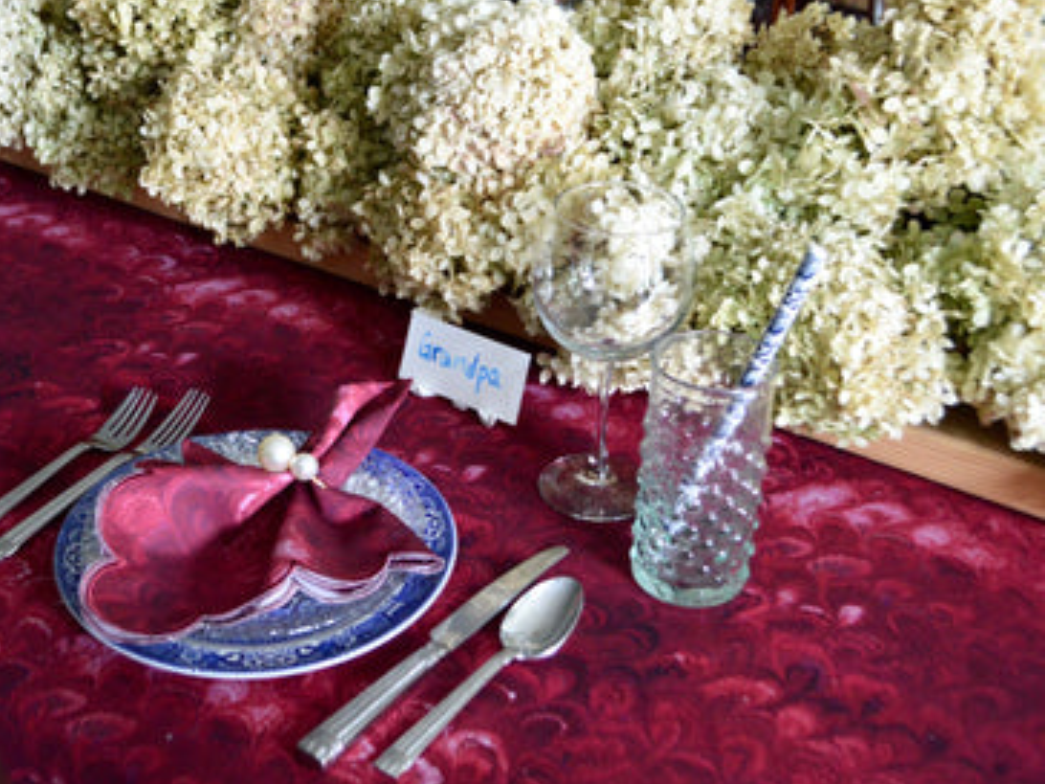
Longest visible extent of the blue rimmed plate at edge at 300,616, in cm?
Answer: 21.1 cm.
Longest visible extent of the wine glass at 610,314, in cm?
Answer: 19.5 cm.
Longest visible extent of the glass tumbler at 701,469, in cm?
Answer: 15.2 cm.
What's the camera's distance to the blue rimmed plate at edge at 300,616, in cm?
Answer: 101.6 cm.
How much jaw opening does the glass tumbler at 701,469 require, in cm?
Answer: 6.9 cm.
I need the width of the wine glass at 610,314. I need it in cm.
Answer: 8.3 cm.
